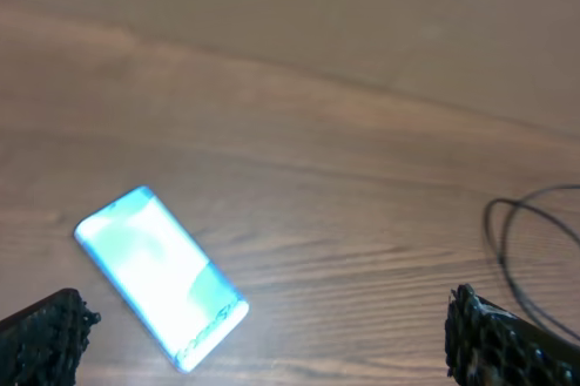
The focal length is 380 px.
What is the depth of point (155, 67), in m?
0.46
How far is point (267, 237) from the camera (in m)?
0.40
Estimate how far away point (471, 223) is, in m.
0.51
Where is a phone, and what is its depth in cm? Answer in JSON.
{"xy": [181, 296], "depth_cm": 33.3}
